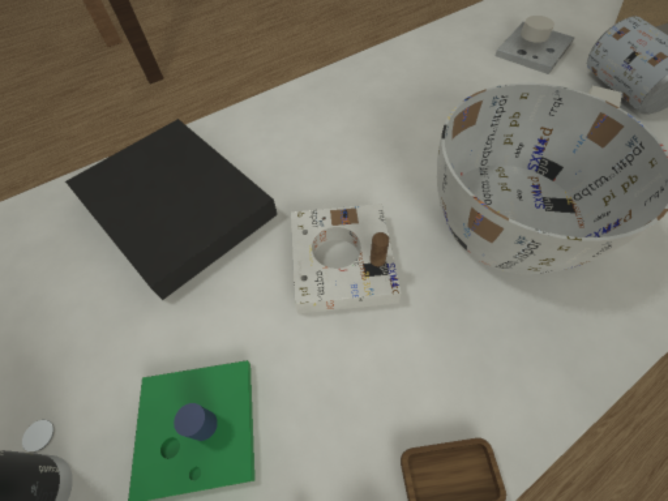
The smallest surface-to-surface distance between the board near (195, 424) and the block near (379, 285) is 6.1 cm.
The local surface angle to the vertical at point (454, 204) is 8°.
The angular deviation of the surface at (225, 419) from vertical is 90°.
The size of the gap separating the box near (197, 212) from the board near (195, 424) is 7.5 cm.
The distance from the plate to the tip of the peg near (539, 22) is 1.9 cm.
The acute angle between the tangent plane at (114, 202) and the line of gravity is 90°.
